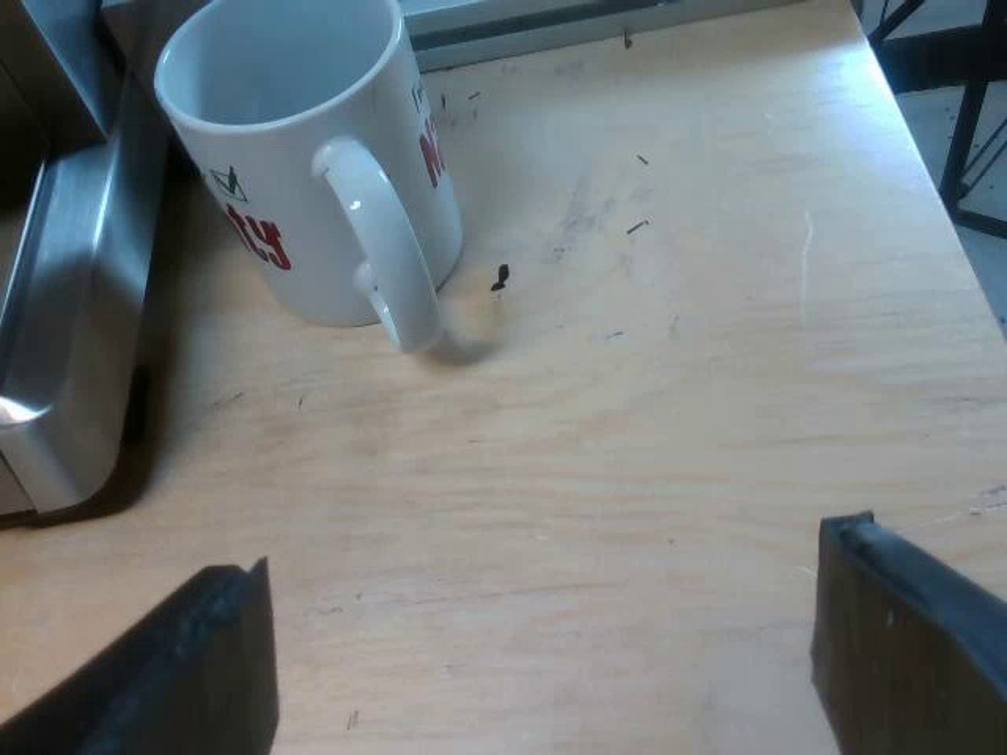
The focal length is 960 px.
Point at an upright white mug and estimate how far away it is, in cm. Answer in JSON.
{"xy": [291, 158], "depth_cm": 29.1}
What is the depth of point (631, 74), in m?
0.42
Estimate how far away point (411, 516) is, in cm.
30.9
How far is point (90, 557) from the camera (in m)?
0.32
